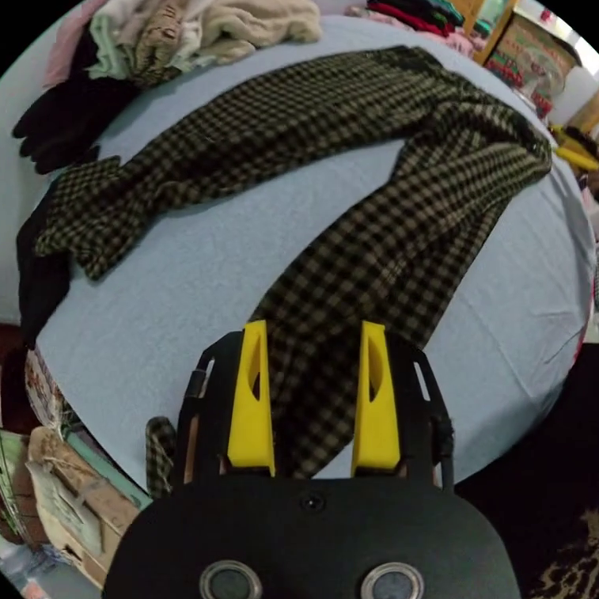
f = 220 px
**How far is the spot at pixel column 460, row 451 from where the picture was taken? In centimetres, please. Format: JSON**
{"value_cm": 16.4}

**Is the spot at pixel column 170, row 276 less than 39 centimetres away from where the picture was taken? Format: JSON**
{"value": true}

**Which is at a greater distance from the camera, the spot at pixel column 261, row 177 or the spot at pixel column 478, row 347? Format: JSON**
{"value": "spot at pixel column 261, row 177"}

**Find the distance between the spot at pixel column 266, row 263 and the camera. In centimetres, please. Format: JSON**
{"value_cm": 21.5}

**what's the real distance the spot at pixel column 199, row 202 to the spot at pixel column 266, row 263
In centimetres, please. Format: JSON**
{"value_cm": 11.8}

**If I'm looking through this camera, how far away is the spot at pixel column 199, row 202? In centimetres, please. Format: JSON**
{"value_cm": 23.7}

